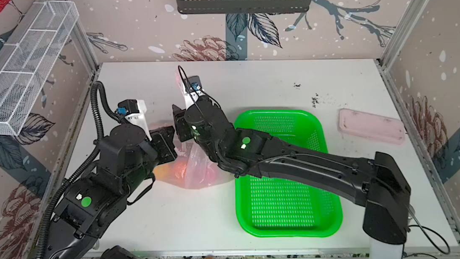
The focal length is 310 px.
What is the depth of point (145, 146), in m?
0.502
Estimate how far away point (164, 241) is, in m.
0.840
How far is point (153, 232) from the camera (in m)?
0.833
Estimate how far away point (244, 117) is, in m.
0.974
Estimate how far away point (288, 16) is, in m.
1.149
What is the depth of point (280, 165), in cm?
52.8
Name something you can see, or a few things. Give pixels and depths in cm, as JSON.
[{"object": "white wire mesh shelf", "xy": [41, 39], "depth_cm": 88.9}]
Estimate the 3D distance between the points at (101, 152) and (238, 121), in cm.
54.3
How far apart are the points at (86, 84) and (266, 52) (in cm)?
75.0
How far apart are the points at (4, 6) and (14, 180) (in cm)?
46.6
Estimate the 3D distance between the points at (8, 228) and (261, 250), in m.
0.660
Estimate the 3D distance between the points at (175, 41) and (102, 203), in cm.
85.3
